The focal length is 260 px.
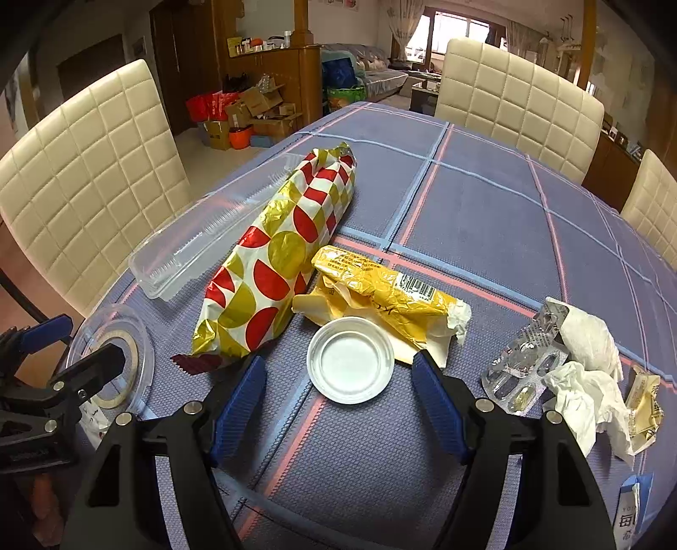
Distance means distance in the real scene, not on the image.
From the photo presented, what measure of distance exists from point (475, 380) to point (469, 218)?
0.139 meters

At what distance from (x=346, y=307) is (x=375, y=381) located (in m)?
0.039

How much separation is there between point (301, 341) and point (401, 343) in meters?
0.051

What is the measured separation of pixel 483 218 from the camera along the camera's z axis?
198 mm

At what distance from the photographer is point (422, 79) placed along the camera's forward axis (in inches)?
122.36

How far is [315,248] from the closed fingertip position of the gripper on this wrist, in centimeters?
6.2

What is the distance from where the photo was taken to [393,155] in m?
0.256

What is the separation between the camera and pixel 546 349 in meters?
0.099

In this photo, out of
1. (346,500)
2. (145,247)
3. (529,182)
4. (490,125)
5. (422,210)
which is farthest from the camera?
(490,125)

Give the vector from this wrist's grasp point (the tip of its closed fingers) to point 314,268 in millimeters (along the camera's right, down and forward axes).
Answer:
(-14, -48, 18)

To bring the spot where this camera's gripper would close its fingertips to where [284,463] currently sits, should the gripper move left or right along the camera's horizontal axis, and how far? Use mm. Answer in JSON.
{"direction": "left", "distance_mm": 25}

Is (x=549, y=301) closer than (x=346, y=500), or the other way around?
(x=346, y=500)

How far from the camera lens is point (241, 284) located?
108 millimetres

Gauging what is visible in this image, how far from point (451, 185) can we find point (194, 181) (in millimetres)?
1979

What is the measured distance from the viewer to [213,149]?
1969 millimetres

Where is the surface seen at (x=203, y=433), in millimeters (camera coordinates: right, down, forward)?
(-41, 45, 63)

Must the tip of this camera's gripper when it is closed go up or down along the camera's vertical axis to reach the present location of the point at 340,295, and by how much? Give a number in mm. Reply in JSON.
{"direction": "up", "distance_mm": 32}

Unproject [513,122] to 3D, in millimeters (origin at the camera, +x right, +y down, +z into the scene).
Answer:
(374, -352, 375)

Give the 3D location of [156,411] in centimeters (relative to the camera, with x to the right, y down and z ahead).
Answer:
(-9.9, 6.7, 10.4)

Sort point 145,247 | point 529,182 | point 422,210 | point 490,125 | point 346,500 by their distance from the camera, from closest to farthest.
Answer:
point 346,500 → point 145,247 → point 422,210 → point 529,182 → point 490,125

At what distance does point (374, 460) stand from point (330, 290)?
8.6cm

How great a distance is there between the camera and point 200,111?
1731mm

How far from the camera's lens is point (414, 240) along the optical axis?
17.8 centimetres

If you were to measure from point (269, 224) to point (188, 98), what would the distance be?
121.18 inches

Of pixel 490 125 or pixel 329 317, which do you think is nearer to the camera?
pixel 329 317

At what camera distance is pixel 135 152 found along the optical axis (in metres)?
0.332

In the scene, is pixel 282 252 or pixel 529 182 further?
pixel 529 182
